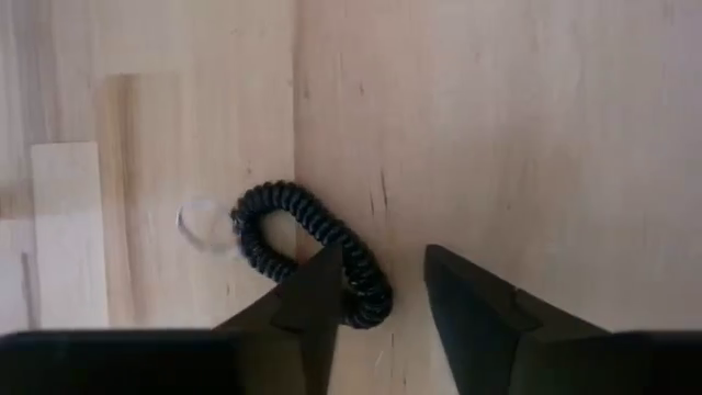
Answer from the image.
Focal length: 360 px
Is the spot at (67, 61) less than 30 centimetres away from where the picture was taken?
yes

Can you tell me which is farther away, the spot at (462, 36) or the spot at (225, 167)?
spot at (225, 167)

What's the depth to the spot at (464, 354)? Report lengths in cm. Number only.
7.8

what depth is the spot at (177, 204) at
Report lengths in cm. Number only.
13.2

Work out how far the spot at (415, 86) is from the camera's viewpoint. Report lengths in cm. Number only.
10.2

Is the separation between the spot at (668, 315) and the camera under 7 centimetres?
no

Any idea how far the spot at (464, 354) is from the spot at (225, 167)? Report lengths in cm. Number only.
9.5

